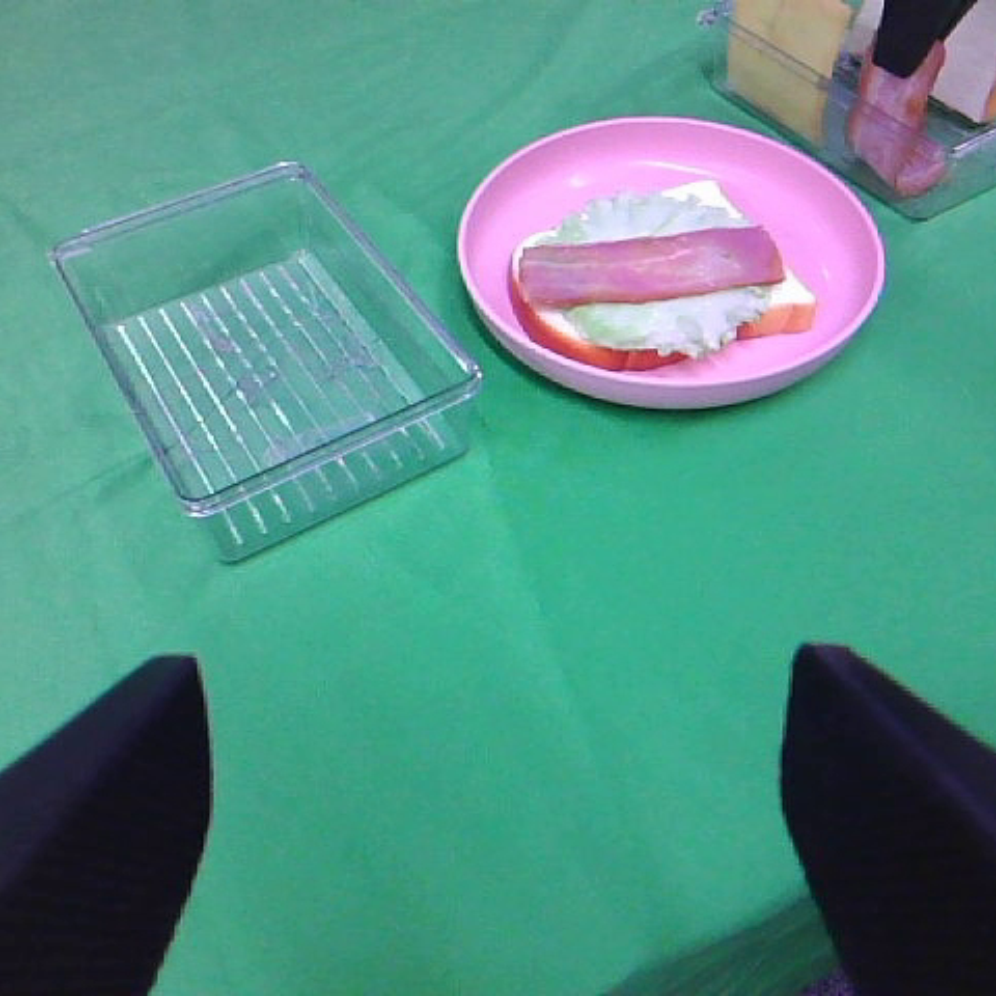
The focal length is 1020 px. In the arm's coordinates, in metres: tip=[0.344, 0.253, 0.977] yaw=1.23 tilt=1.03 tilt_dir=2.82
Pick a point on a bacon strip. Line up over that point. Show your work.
Bacon strip: at (654, 268)
Going straight down, the gripper lands: below the picture
Error right in the picture ≈ 0.078 m
Error up in the picture ≈ 0.330 m
Picture right, in the arm's axes = (cos(yaw), sin(yaw)) = (cos(1.23), sin(1.23)) = (0.334, 0.942)
Picture up, in the arm's axes = (-sin(yaw), cos(yaw)) = (-0.942, 0.334)
Move = error right · picture right + error up · picture up = 0.078 · (0.334, 0.942) + 0.330 · (-0.942, 0.334) = (-0.285, 0.184) m
New position = tip + move = (0.344, 0.253) + (-0.285, 0.184) = (0.059, 0.437) m
Length of the move = √((-0.285)² + 0.184²) = 0.339 m
Lined up before the move (within 0.02 m)? 0.339 ≥ 0.02, so no
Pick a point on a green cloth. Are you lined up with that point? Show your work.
Green cloth: at (499, 689)
Going straight down, the gripper lands: below the picture
Error right in the picture ≈ 0.002 m
Error up in the picture ≈ 0.123 m
Picture right, in the arm's axes = (cos(yaw), sin(yaw)) = (cos(1.23), sin(1.23)) = (0.334, 0.942)
Picture up, in the arm's axes = (-sin(yaw), cos(yaw)) = (-0.942, 0.334)
Move = error right · picture right + error up · picture up = 0.002 · (0.334, 0.942) + 0.123 · (-0.942, 0.334) = (-0.115, 0.043) m
New position = tip + move = (0.344, 0.253) + (-0.115, 0.043) = (0.229, 0.296) m
Length of the move = √((-0.115)² + 0.043²) = 0.123 m
Lined up (within 0.02 m)? 0.123 ≥ 0.02, so no
